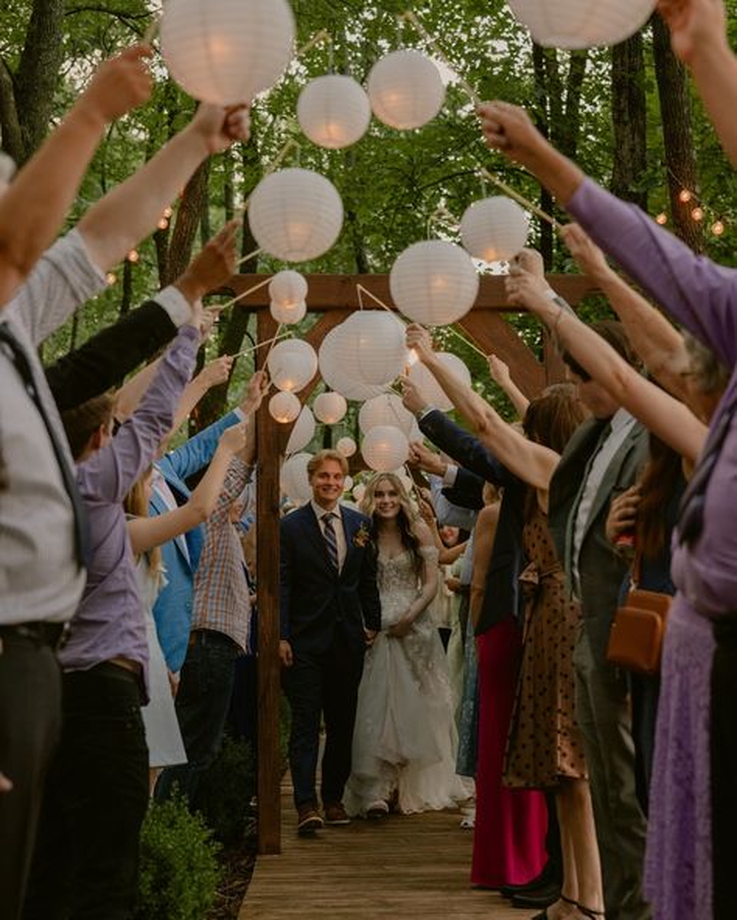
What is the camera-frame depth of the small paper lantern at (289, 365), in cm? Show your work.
Edge pixels: (293, 338), (293, 393)
True size parallel to the image plane ≈ 30.4 cm
Apparent size = 393 - 338 = 55 px
Focal length ≈ 1350 px
Depth = focal length · true size / apparent size = 1350 · 30.4 / 55 = 746.2 cm
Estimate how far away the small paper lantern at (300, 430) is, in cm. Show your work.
Edge pixels: (307, 406), (289, 456)
True size parallel to the image plane ≈ 39.7 cm
Apparent size = √((307 - 289)² + (456 - 406)²) = 53 px
Depth = focal length · true size / apparent size = 1350 · 39.7 / 53 = 1011.2 cm
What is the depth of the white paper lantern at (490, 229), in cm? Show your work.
Edge pixels: (459, 228), (529, 228)
True size parallel to the image plane ≈ 28.7 cm
Apparent size = 529 - 459 = 70 px
Depth = focal length · true size / apparent size = 1350 · 28.7 / 70 = 553.5 cm
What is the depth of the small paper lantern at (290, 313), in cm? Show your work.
Edge pixels: (270, 312), (306, 311)
True size parallel to the image plane ≈ 19.0 cm
Apparent size = √((306 - 270)² + (312 - 311)²) = 36 px
Depth = focal length · true size / apparent size = 1350 · 19.0 / 36 = 712.5 cm
